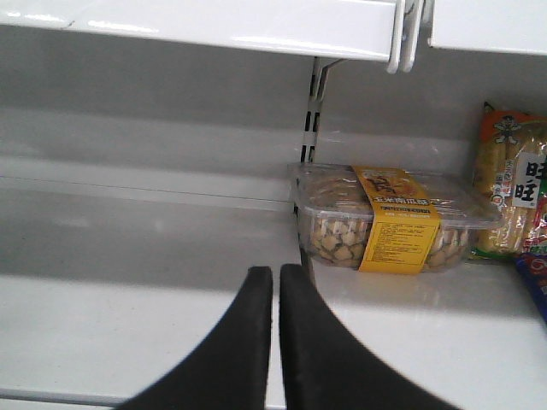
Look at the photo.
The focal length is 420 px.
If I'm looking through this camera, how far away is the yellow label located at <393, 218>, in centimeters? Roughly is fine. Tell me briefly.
The camera is separated from the yellow label located at <393, 218> by 46cm.
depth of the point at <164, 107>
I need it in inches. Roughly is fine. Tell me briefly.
From where the picture was taken, the point at <164, 107> is about 23in away.
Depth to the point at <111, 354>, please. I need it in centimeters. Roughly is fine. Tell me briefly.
The estimated depth of the point at <111, 354> from the camera is 37cm.
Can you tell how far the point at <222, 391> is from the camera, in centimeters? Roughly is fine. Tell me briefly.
The point at <222, 391> has a depth from the camera of 6cm.
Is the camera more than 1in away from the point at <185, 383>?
Yes.
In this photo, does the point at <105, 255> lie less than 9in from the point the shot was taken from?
No.
